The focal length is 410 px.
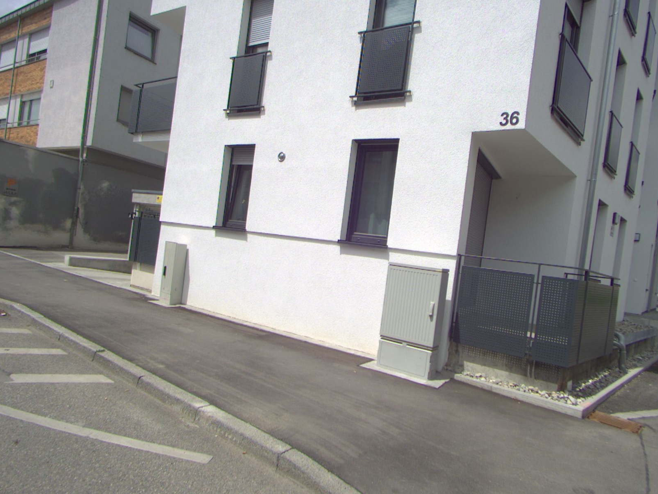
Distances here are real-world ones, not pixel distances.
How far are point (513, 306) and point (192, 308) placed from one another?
5891mm

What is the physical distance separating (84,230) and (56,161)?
8.35 ft

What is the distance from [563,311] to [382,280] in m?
2.39

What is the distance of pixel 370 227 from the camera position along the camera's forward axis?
6.64 m

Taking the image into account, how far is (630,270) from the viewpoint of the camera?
10687 mm

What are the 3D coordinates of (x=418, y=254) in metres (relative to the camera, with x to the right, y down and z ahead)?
(1.29, 0.11, 5.78)

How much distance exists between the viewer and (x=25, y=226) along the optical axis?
14244mm

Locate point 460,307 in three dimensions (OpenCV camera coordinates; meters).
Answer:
(1.77, 0.79, 5.42)

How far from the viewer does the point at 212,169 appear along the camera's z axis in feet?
26.8

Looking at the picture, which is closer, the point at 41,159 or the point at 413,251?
the point at 413,251

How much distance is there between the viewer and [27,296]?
7583 millimetres

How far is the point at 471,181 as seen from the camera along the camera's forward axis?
5633 millimetres

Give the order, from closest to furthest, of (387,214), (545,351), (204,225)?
1. (545,351)
2. (387,214)
3. (204,225)

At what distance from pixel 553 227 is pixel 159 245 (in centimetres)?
783

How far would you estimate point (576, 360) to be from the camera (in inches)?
192

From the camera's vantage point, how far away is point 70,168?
15.2m

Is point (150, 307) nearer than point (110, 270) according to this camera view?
Yes

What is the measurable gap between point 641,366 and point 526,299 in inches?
177

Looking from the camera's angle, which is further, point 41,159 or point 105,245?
point 105,245

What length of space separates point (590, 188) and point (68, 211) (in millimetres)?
16503

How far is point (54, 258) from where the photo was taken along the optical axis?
1309 centimetres

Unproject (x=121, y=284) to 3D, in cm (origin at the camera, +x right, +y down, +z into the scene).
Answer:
(-513, 89, 1012)

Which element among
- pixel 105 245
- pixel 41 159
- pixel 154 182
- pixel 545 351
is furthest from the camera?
pixel 154 182
